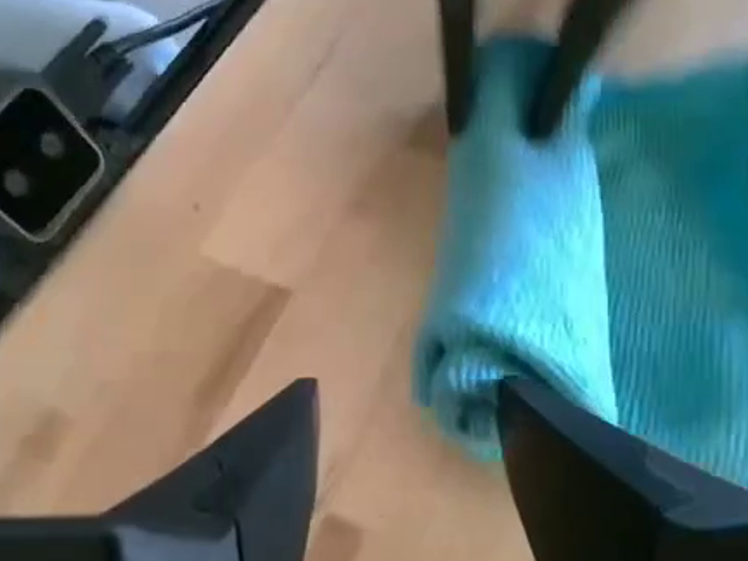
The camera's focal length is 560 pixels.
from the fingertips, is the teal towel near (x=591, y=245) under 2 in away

No.

